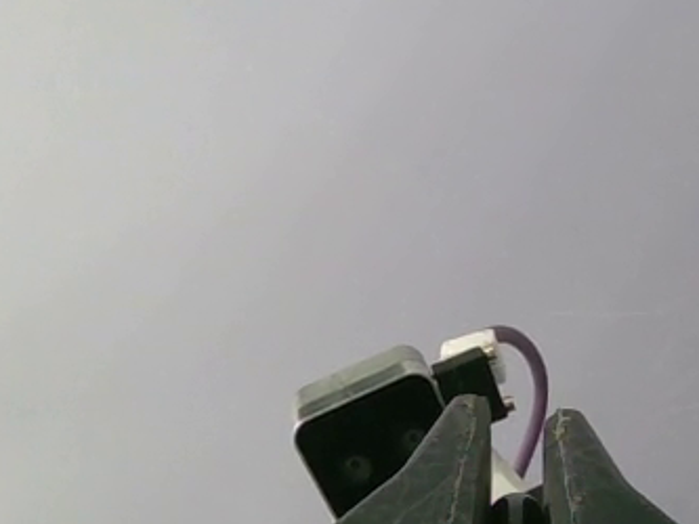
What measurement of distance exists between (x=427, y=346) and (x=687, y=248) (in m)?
0.24

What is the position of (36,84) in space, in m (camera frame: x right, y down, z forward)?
(-0.246, -0.142, 0.813)

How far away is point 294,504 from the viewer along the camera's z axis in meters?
0.75

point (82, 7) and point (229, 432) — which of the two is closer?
point (229, 432)

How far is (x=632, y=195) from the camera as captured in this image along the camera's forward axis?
769 mm

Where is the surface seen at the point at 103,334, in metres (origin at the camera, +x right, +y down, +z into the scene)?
(-0.191, 0.060, 0.779)

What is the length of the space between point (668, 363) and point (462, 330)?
7.12 inches

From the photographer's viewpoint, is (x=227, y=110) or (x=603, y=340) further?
(x=227, y=110)

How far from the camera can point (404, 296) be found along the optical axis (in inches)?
30.27

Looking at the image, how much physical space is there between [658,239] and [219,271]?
1.221 feet

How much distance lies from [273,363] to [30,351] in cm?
18.9

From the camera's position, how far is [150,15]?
817mm

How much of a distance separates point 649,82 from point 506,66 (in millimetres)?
128

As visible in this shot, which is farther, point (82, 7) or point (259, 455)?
point (82, 7)

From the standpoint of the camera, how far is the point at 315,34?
2.648 ft

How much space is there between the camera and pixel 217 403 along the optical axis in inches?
30.15

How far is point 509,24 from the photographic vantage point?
798 millimetres

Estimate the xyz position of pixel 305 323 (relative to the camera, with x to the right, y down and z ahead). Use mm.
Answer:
(-33, 52, 771)

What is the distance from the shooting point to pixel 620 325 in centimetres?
75.3

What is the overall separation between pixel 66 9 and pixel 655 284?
0.54 m

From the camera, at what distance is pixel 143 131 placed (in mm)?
802
